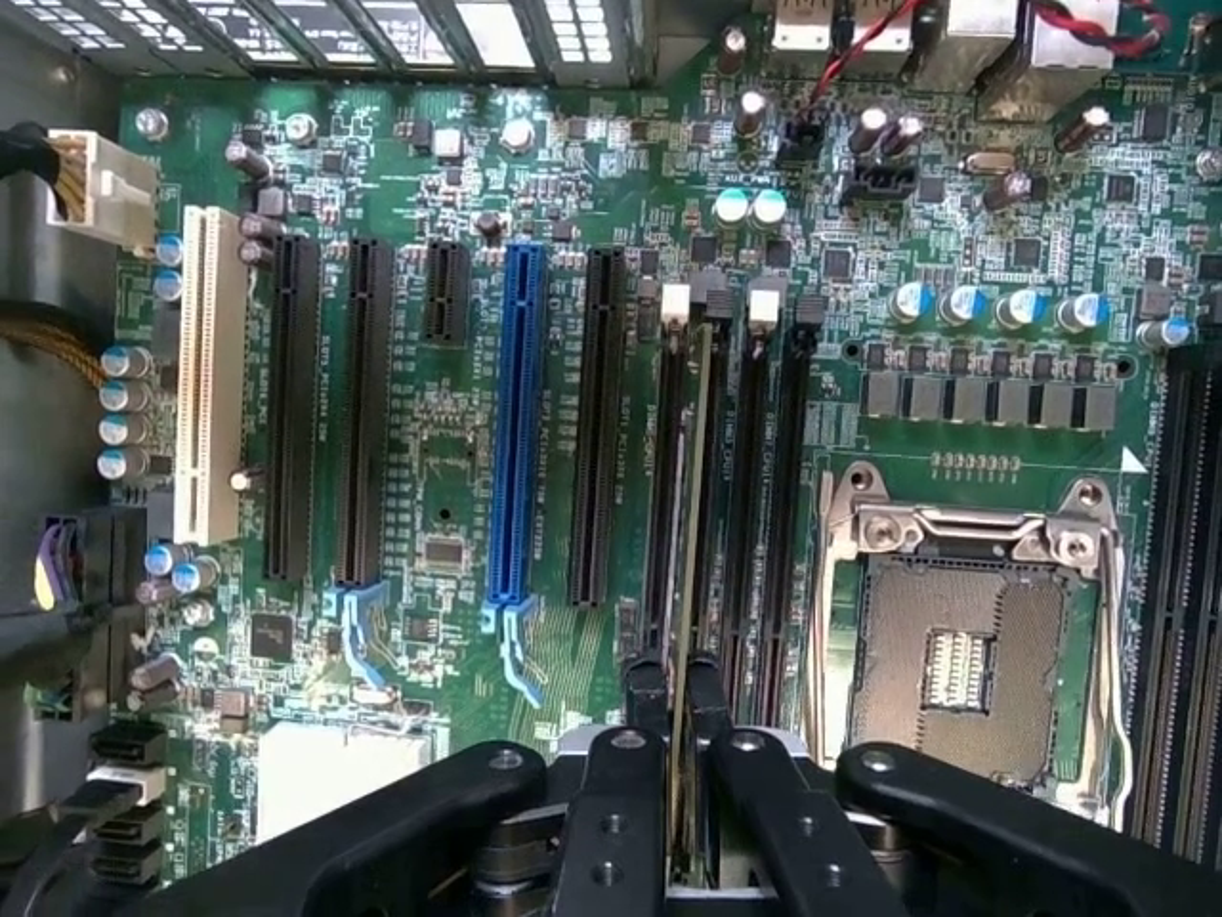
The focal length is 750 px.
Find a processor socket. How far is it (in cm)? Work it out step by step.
Position in the image: (955, 650)
Endpoints: (809, 632), (1120, 653)
Span in the image = sqrt((1120 - 809)^2 + (653 - 632)^2) = 312 px
Actual span: about 7.7 cm
Distance = focal length * actual span / span in the image = 750 * 7.7 / 312 = 18.5 cm
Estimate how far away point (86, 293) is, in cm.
20.1
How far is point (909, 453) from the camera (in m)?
0.189
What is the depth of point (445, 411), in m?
0.199
